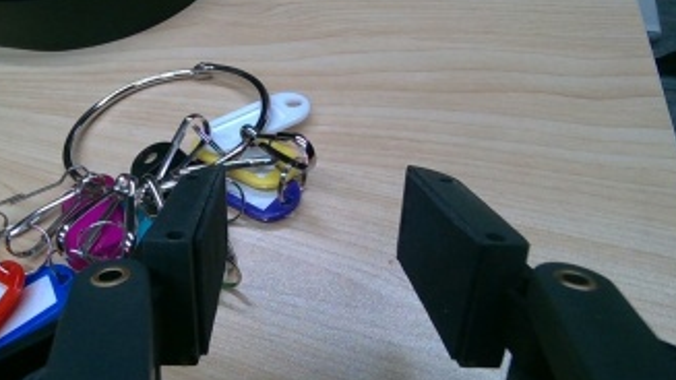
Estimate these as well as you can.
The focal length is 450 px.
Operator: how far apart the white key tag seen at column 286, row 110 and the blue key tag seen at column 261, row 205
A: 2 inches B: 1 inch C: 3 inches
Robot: A
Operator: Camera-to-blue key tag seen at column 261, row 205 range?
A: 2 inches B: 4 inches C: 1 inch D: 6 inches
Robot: D
